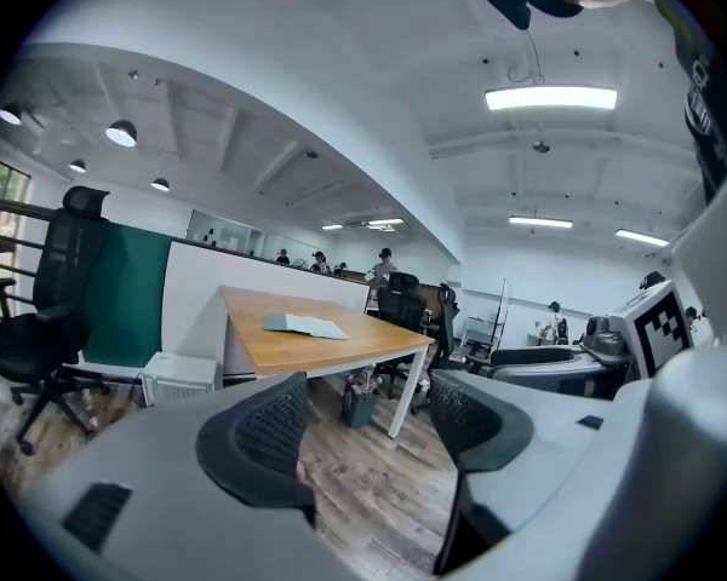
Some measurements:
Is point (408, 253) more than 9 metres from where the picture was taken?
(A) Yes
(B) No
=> B
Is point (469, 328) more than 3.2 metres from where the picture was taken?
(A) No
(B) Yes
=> B
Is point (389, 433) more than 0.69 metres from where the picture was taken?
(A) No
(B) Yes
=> B
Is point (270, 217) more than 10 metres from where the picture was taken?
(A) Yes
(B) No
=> B
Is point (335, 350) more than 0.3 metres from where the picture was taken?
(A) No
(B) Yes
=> B
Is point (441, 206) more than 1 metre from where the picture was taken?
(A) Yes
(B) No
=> A
